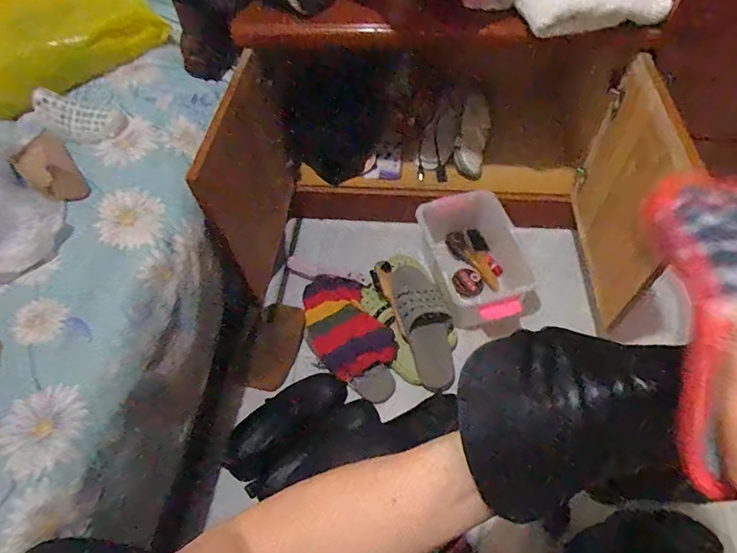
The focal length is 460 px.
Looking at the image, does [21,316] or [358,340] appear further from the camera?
[358,340]

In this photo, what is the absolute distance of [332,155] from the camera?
43.59 inches

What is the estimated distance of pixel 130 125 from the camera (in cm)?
79.7

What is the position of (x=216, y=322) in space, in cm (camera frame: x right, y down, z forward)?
(-25.4, 7.7, 76.6)

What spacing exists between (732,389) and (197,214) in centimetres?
70.6

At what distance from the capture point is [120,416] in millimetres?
578

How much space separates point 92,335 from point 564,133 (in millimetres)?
988

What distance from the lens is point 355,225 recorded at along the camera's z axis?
1.185 m

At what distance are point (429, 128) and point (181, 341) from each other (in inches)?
29.20

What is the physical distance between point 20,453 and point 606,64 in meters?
1.109

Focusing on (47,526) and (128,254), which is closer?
(47,526)

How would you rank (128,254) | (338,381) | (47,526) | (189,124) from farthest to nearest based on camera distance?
(338,381) → (189,124) → (128,254) → (47,526)

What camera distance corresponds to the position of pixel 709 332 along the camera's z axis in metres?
0.210

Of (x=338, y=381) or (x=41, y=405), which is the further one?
(x=338, y=381)

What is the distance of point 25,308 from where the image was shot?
592 mm

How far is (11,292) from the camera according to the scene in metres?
0.610

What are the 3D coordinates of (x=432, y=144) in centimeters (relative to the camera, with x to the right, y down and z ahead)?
(15.4, -31.7, 110.2)

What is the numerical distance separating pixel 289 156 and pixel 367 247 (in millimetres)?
319

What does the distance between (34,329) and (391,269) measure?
626mm

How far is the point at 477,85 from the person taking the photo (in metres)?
1.027

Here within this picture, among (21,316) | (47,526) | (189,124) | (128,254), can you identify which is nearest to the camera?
(47,526)

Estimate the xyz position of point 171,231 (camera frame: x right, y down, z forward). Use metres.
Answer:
(-0.304, -0.069, 0.703)

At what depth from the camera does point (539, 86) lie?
0.974 m
